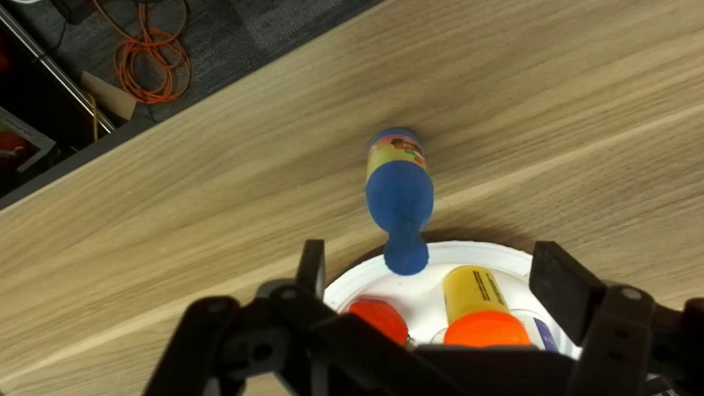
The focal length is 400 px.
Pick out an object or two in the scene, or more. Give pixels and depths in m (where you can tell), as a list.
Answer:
- plate (478, 251): 0.256 m
- bottle (401, 193): 0.177 m
- desk (220, 215): 0.276 m
- cord (149, 43)

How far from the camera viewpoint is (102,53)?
128.3cm

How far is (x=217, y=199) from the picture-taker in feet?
0.889

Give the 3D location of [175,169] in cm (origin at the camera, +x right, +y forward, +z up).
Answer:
(-11.5, 26.1, 2.0)

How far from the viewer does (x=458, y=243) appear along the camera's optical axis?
256mm

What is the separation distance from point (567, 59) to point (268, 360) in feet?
0.699

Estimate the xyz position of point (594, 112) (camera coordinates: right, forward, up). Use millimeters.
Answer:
(138, 232, 51)

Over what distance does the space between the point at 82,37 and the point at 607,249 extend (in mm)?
1518

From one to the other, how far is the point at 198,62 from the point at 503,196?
1266 mm

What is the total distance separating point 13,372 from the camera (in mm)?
367

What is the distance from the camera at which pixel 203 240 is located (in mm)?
287

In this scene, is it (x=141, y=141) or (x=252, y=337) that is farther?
(x=141, y=141)

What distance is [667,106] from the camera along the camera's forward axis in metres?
0.228

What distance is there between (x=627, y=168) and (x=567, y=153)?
0.128ft

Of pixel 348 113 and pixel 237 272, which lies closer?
pixel 348 113

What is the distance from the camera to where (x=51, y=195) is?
275 millimetres

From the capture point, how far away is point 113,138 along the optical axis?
3.955ft

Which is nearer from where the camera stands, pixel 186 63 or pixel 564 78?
pixel 564 78
